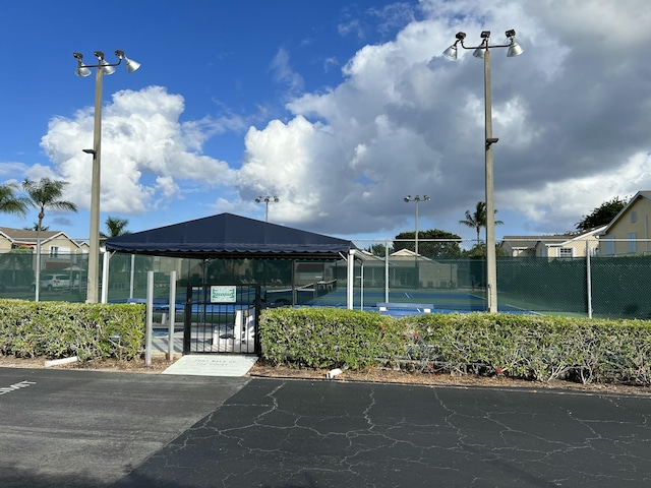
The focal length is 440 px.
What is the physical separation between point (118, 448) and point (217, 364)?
361cm

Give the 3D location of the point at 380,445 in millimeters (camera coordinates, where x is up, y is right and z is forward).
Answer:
(-1984, 545, 4359)

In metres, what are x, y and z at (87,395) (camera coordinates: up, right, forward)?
(-2.07, -3.23, 6.03)

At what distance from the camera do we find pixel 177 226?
30.6ft

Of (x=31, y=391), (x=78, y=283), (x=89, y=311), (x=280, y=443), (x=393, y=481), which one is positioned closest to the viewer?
(x=393, y=481)

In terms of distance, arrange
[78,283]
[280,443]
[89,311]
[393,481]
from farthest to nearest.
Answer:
1. [78,283]
2. [89,311]
3. [280,443]
4. [393,481]

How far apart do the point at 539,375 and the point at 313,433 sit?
13.2 ft

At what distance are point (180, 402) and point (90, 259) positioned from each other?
17.6 feet

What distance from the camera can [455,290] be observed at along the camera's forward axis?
47.1 ft

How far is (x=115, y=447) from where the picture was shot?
4.25 metres

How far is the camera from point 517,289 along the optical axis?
1380 centimetres

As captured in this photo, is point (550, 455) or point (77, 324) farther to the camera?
point (77, 324)

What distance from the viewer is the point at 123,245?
9180 mm

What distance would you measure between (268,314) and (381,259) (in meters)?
7.79

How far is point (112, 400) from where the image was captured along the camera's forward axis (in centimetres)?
586

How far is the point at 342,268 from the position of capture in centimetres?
1677

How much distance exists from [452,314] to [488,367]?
3.24ft

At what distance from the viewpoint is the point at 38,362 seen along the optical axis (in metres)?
7.96

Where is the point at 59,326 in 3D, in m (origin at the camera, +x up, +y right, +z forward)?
(-1.49, -4.78, 7.97)

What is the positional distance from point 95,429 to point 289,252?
508 centimetres

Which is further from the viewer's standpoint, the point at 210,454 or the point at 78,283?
the point at 78,283

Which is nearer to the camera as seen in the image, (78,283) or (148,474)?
(148,474)

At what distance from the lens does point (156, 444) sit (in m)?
4.33
